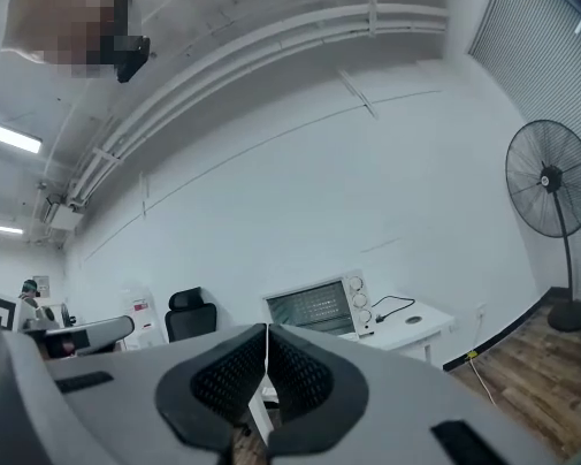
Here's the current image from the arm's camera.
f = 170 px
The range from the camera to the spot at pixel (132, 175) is 1.8 meters.
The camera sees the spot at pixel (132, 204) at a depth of 1.7 meters.
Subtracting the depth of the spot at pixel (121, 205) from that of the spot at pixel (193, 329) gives -0.7 meters.
